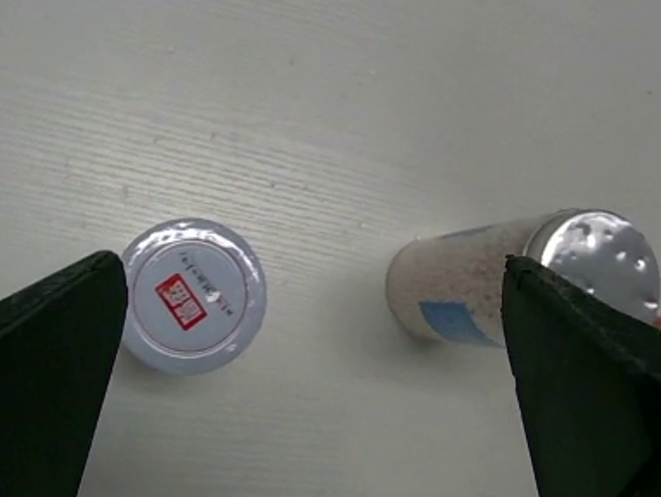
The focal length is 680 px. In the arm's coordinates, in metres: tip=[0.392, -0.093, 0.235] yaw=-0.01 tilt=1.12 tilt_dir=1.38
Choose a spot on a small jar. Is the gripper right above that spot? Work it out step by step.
Small jar: pixel (194, 293)
Where the gripper would land: (213, 297)
Error right in the image ≈ -0.007 m
Error up in the image ≈ 0.001 m
Image right, in the arm's axes = (cos(yaw), sin(yaw)) = (cos(-0.01), sin(-0.01)) = (1.000, -0.010)
Image up, in the arm's axes = (-sin(yaw), cos(yaw)) = (0.010, 1.000)
Move = error right × image right + error up × image up = -0.007 × (1.000, -0.010) + 0.001 × (0.010, 1.000) = (-0.007, 0.001) m
New position = tip + move = (0.392, -0.093) + (-0.007, 0.001) = (0.385, -0.092) m
Length of the move = √((-0.007)² + 0.001²) = 0.007 m
Lined up (within 0.02 m)? 0.007 < 0.02, so yes
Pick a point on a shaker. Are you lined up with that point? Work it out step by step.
Shaker: pixel (485, 264)
Where the gripper would land: (213, 297)
Error right in the image ≈ 0.114 m
Error up in the image ≈ 0.015 m
Image right, in the arm's axes = (cos(yaw), sin(yaw)) = (cos(-0.01), sin(-0.01)) = (1.000, -0.010)
Image up, in the arm's axes = (-sin(yaw), cos(yaw)) = (0.010, 1.000)
Move = error right × image right + error up × image up = 0.114 × (1.000, -0.010) + 0.015 × (0.010, 1.000) = (0.114, 0.014) m
New position = tip + move = (0.392, -0.093) + (0.114, 0.014) = (0.506, -0.079) m
Length of the move = √(0.114² + 0.014²) = 0.115 m
Lined up (within 0.02 m)? 0.115 ≥ 0.02, so no
